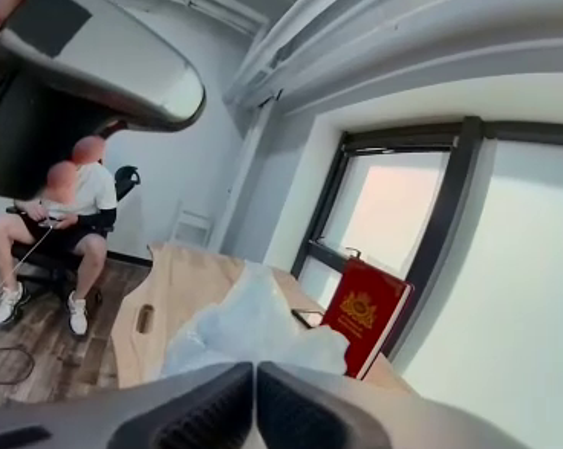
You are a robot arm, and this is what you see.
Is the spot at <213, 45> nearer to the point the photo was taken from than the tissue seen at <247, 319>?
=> nope
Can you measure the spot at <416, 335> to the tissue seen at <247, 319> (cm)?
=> 111.4 centimeters
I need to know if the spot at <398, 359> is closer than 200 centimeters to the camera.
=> yep
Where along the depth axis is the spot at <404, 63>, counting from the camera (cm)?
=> 99.3 centimeters
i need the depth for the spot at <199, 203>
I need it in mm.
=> 2452 millimeters
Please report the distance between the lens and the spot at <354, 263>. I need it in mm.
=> 574 millimeters
